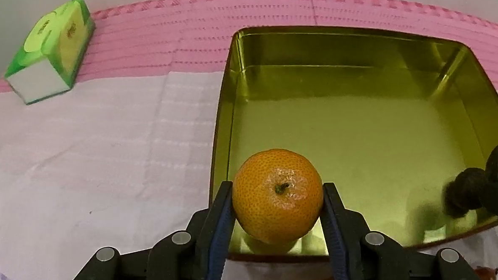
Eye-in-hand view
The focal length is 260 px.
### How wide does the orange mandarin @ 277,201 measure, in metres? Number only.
0.038

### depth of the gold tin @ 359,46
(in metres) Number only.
0.227

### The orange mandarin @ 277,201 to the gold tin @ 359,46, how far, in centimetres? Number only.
18.1

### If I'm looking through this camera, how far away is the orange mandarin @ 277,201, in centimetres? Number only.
9.8

